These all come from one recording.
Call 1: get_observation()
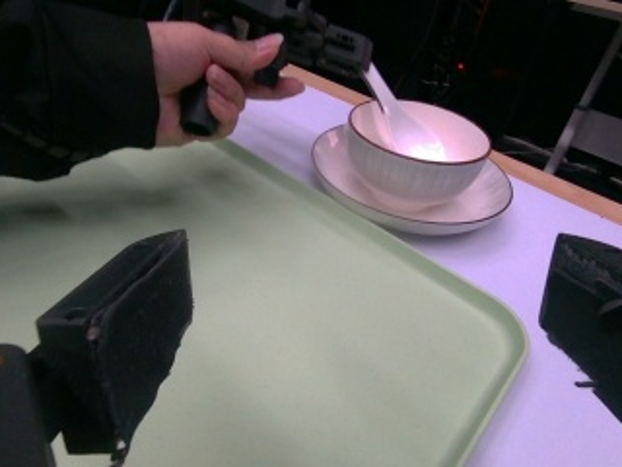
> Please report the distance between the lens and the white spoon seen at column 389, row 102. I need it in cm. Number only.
37.2
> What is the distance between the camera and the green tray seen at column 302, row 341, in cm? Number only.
24.4
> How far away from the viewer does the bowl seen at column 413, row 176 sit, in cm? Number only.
30.3
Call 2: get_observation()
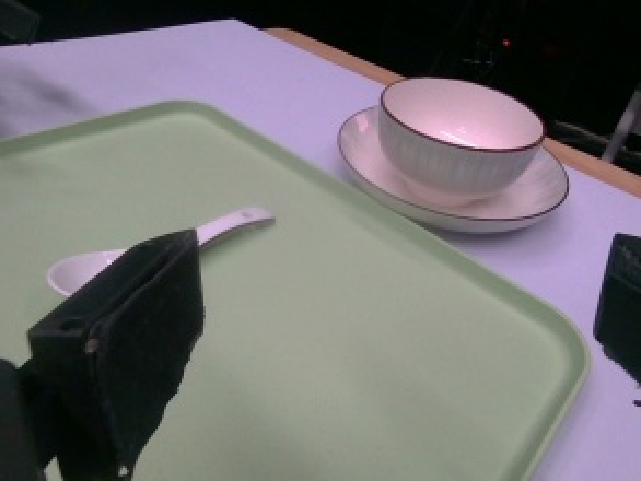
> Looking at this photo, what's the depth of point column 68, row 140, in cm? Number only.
36.9
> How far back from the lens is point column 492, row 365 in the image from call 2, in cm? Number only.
24.2
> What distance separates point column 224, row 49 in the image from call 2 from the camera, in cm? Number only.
57.3
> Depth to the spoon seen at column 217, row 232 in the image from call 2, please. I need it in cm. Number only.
28.5
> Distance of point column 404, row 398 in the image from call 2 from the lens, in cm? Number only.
22.3
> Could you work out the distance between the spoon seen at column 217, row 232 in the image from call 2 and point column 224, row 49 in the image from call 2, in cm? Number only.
36.9
